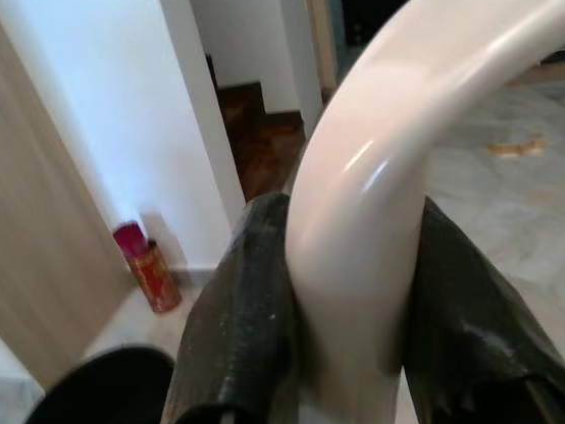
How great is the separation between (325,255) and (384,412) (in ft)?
0.14

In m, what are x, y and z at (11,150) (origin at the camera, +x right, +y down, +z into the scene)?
(-0.678, -0.154, 1.040)

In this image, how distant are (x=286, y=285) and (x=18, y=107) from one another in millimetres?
1242

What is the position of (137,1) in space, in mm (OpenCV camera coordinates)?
(-332, -482, 948)

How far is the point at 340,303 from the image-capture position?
0.06 meters

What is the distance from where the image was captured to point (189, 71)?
3.391 feet

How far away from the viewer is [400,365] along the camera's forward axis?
0.248ft

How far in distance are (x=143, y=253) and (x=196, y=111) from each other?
1.452 feet

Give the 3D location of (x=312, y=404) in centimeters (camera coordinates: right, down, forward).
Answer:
(0.5, 3.3, 7.0)

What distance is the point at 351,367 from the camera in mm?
67

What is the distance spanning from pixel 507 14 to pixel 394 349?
0.06 m

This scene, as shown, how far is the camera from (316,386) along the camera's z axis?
6.8 cm

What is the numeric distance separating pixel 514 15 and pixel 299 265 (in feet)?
0.17

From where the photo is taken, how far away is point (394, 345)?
0.07 metres

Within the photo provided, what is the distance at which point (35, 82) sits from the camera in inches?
43.55

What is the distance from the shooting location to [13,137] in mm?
1045

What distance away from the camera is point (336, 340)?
0.07m
